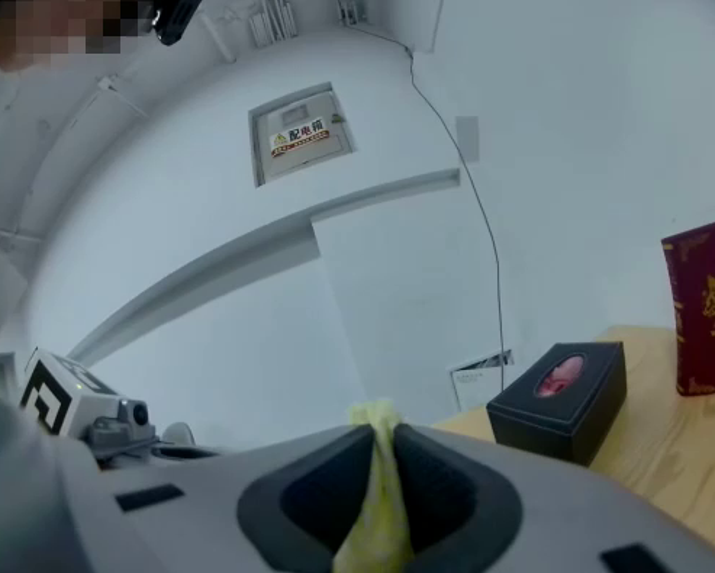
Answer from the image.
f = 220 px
1. What distance separates the surface at (447, 267) from the camera?
84.1cm
2. Which has the larger distance to the camera, the surface at (251, 245) or the surface at (519, 283)?
the surface at (251, 245)
3. what is distance of the surface at (219, 322) to the camera
101.2cm
4. What's the length of the vector from the surface at (219, 322) to the surface at (316, 257)?
59.1cm
5. Depth reading at the surface at (547, 161)?
48.1cm
